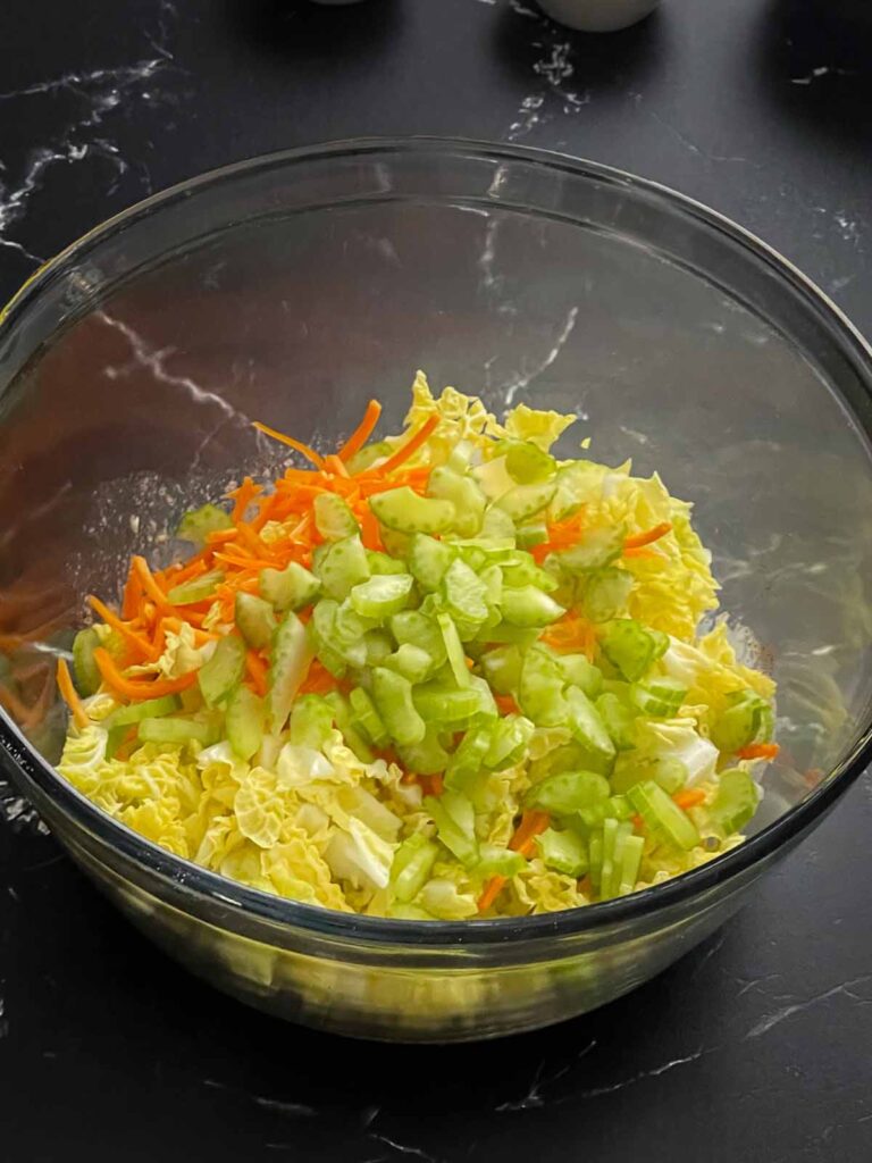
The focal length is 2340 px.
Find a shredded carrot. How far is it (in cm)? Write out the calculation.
Position in the image: (135, 685)
Edge pixels: (98, 669), (185, 689)
Span in pixels = √((185 − 98)² + (689 − 669)²) = 89 px
True span ≈ 2.5 cm
Depth = focal length × true span ÷ span in pixels = 2340 × 2.5 ÷ 89 = 65.7 cm
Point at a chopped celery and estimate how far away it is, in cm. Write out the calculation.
Position in the image: (286, 669)
Edge pixels: (275, 730), (295, 615)
Span in pixels = √((295 − 275)² + (730 − 615)²) = 117 px
True span ≈ 3.2 cm
Depth = focal length × true span ÷ span in pixels = 2340 × 3.2 ÷ 117 = 64.0 cm
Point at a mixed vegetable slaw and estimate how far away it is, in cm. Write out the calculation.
Position in the image: (425, 680)
Edge pixels: (58, 680), (768, 680)
Span in pixels = 768 − 58 = 710 px
True span ≈ 19.7 cm
Depth = focal length × true span ÷ span in pixels = 2340 × 19.7 ÷ 710 = 64.9 cm
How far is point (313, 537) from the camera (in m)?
0.674
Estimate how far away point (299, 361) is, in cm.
73.3
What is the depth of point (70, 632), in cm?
69.1
